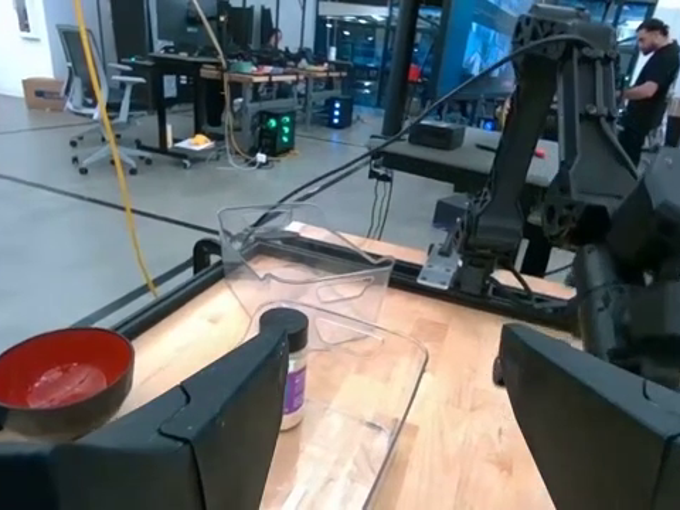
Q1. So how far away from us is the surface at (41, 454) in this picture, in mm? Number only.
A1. 35

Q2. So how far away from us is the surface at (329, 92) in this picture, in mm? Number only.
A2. 5632

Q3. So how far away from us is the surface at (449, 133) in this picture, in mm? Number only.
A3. 1105

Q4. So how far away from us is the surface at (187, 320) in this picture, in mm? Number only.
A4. 596

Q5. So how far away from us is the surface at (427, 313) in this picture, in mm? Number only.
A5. 676

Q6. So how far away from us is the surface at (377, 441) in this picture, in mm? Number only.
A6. 441

